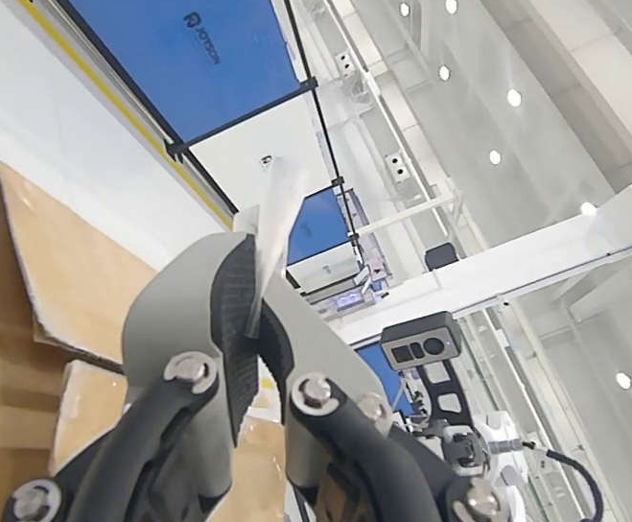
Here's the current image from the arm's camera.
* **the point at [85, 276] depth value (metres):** 0.25
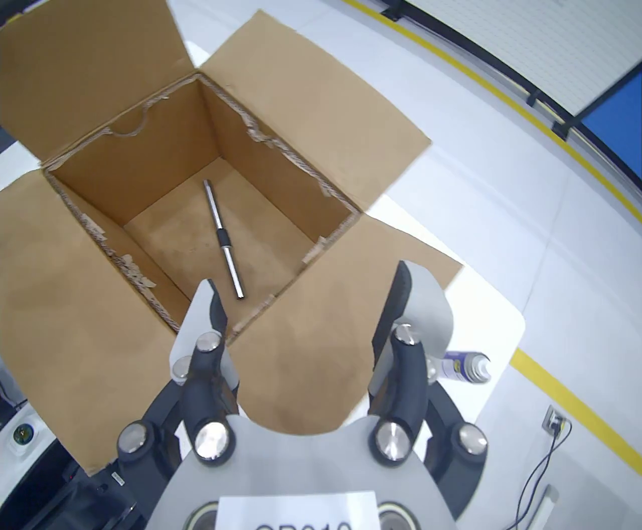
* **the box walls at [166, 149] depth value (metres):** 0.37
